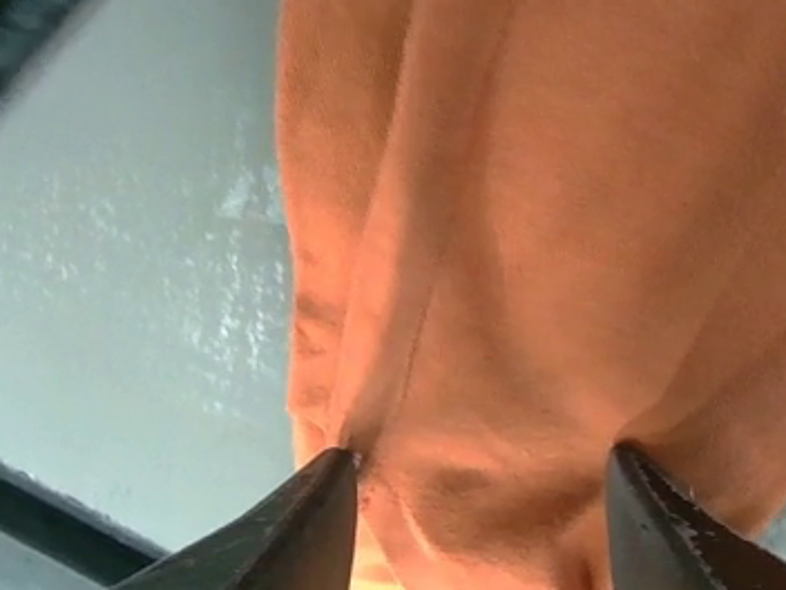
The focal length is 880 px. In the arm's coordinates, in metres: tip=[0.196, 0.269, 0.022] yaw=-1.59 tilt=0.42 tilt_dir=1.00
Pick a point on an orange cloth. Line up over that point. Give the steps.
Orange cloth: at (644, 115)
Where the gripper would land: (480, 465)
Error right in the image ≈ 0.021 m
Error up in the image ≈ 0.066 m
Image right, in the arm's axes = (cos(yaw), sin(yaw)) = (cos(-1.59), sin(-1.59)) = (-0.019, -1.000)
Image up, in the arm's axes = (-sin(yaw), cos(yaw)) = (1.000, -0.019)
Move = error right * image right + error up * image up = 0.021 * (-0.019, -1.000) + 0.066 * (1.000, -0.019) = (0.066, -0.022) m
New position = tip + move = (0.196, 0.269) + (0.066, -0.022) = (0.262, 0.247) m
Length of the move = sqrt(0.066^2 + (-0.022)^2) = 0.070 m
Lined up before the move (within 0.02 m)? 0.070 >= 0.02, so no
